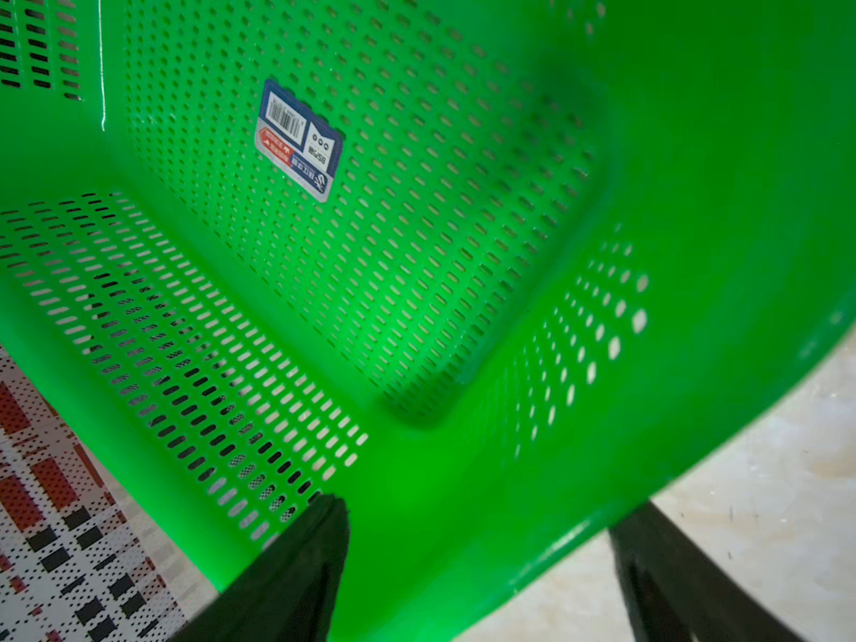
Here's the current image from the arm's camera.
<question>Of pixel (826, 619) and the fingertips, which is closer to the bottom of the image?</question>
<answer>pixel (826, 619)</answer>
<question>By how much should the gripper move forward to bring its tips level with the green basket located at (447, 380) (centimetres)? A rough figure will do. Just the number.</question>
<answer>10</answer>
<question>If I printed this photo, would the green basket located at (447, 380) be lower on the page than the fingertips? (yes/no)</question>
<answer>no</answer>
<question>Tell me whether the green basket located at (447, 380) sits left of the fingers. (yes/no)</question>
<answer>yes</answer>
